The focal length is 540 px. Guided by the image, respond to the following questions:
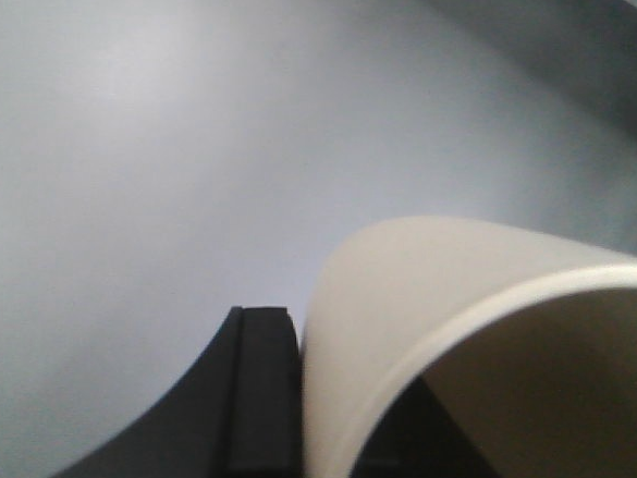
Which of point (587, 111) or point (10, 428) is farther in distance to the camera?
point (587, 111)

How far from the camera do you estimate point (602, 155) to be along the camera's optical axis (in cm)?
136.2

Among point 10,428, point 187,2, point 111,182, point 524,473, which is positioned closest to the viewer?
point 524,473

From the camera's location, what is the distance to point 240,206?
1.216m

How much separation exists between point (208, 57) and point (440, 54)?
1.975 ft

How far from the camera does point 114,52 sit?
4.290 ft

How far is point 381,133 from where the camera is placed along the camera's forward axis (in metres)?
1.314

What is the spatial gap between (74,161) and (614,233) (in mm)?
1273

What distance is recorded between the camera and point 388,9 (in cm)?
142.7

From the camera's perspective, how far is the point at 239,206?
3.989 feet

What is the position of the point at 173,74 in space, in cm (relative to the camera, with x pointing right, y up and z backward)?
(-35.7, 40.7, -130.4)

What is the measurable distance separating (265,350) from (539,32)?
1588 millimetres

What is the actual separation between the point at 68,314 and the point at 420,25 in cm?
111.6

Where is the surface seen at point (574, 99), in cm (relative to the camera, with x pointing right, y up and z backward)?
(66.2, 36.2, -139.9)

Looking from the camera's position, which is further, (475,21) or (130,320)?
(475,21)

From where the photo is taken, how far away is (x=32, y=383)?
106.3cm

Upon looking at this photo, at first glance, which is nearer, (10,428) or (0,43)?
(10,428)

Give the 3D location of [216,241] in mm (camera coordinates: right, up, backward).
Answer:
(-226, -5, -1186)

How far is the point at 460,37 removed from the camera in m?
1.422

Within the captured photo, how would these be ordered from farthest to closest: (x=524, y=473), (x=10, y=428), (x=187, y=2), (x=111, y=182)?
(x=187, y=2) → (x=111, y=182) → (x=10, y=428) → (x=524, y=473)

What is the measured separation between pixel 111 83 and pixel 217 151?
316 mm

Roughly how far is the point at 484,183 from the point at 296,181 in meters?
0.454

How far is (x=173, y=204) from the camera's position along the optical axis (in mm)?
1202
